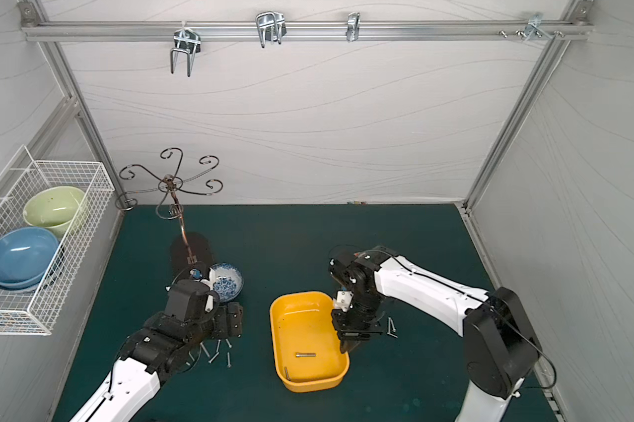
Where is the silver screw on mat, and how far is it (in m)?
(217, 350), 0.909 m
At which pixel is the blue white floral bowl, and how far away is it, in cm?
(228, 280), 102.8 cm
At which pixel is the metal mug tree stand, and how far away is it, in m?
(172, 205), 0.928 m
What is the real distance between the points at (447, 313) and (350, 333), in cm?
25.8
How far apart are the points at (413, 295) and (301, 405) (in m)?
0.424
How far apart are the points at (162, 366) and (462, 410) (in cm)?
50.6
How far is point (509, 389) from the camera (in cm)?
48.5
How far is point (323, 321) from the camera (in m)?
0.956
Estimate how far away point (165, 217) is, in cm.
75.1
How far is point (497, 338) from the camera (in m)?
0.488
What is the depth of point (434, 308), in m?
0.560
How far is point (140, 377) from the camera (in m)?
0.512
